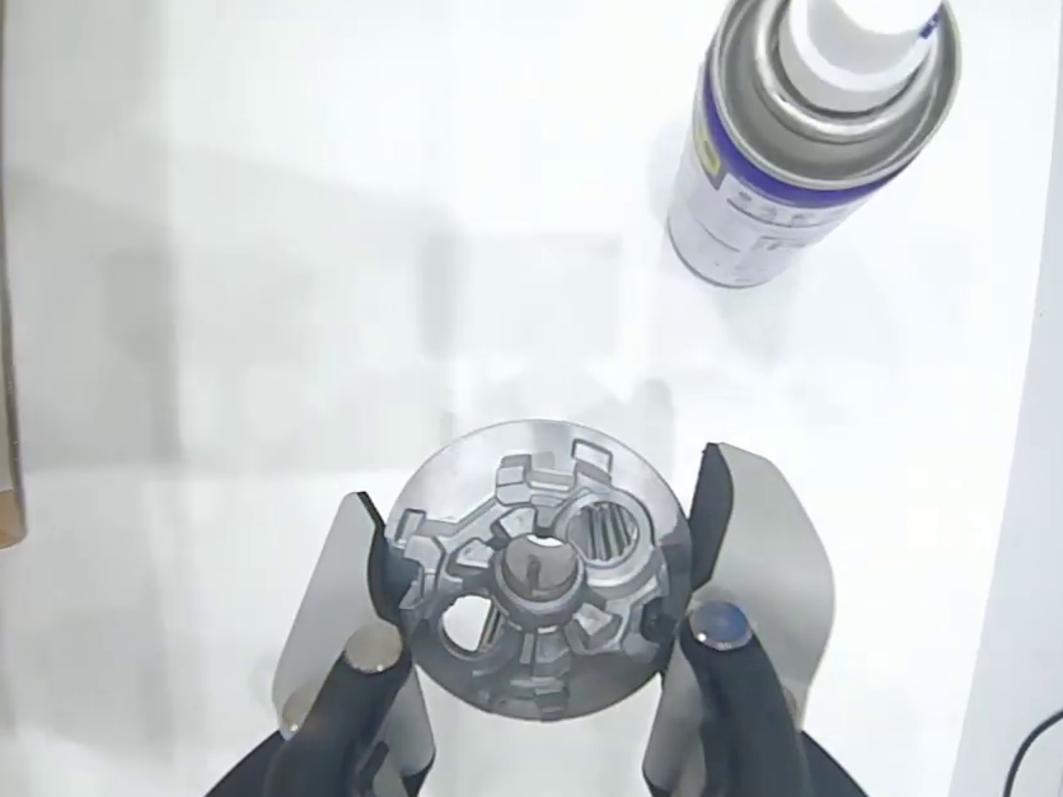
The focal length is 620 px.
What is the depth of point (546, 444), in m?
0.110
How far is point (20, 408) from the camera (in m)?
0.237
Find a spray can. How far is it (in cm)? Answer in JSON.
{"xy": [813, 126], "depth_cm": 10.2}
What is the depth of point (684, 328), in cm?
20.6
